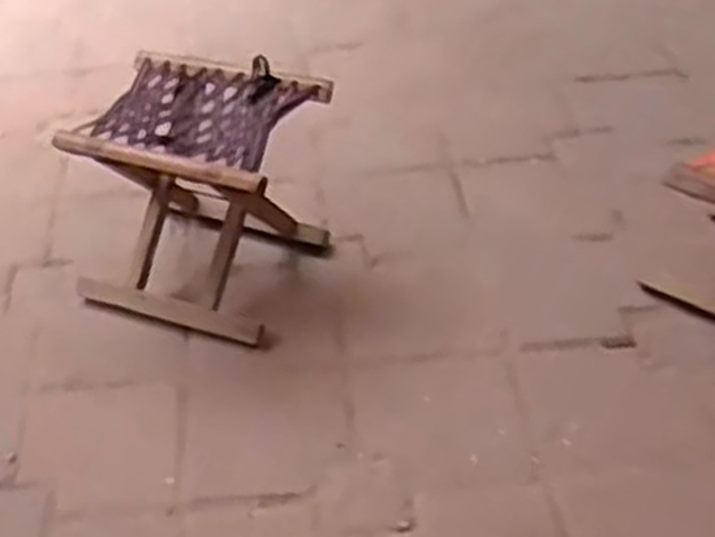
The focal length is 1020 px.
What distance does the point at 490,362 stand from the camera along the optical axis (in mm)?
1311

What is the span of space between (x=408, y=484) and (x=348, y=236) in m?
0.489

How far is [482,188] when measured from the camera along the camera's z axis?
1617mm

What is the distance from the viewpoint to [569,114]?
5.989 feet

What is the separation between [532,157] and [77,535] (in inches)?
38.50

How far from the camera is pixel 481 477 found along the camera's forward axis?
3.805 feet

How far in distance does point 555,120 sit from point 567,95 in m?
0.087

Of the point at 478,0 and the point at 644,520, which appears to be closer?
the point at 644,520

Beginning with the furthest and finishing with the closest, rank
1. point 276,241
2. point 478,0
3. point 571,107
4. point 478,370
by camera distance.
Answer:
point 478,0 > point 571,107 > point 276,241 > point 478,370

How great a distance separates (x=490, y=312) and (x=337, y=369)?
9.06 inches

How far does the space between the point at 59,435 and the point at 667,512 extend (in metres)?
0.705

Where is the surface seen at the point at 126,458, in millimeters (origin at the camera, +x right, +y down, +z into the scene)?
(-277, 227, 1182)

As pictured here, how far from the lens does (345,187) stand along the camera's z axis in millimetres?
1609

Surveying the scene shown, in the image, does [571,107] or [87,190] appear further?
[571,107]

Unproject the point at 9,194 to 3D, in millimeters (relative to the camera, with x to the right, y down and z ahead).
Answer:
(-579, -124, 1648)

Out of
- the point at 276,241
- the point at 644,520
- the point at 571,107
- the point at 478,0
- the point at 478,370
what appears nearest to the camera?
the point at 644,520

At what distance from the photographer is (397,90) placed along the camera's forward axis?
6.092ft

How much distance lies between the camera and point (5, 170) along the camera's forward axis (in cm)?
171.8

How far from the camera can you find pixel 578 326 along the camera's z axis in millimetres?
1366

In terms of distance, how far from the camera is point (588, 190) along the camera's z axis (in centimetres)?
160.1

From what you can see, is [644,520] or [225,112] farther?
[225,112]

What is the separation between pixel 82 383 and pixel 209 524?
0.983ft

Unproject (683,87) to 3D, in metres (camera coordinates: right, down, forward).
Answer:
(0.546, -0.302, 1.887)
